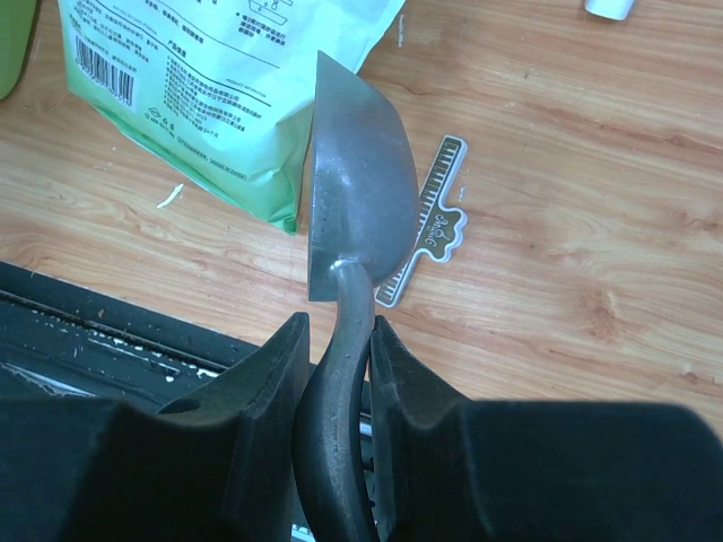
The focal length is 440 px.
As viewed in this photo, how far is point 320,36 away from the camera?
0.278m

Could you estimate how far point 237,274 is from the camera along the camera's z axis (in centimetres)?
40.1

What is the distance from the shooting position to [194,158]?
0.340 meters

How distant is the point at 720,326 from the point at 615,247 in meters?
0.100

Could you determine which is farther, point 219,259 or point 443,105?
point 219,259

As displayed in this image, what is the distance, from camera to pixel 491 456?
0.032 meters

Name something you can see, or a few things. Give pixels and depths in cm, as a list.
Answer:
- scoop (359, 186): 14.4 cm

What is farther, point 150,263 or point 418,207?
point 150,263

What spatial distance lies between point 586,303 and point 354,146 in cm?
28.9

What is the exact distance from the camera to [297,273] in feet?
1.285

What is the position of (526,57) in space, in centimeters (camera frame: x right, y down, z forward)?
(13.4, -16.8, 34.6)

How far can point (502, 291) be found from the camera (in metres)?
0.364

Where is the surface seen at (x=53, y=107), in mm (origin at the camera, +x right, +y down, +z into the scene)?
(-293, -154, 418)

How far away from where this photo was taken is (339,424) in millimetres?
102

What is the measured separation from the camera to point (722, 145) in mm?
329

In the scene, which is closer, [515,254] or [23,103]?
[515,254]

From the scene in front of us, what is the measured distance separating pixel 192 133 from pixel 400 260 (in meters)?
0.236

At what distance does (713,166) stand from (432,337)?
0.252 meters
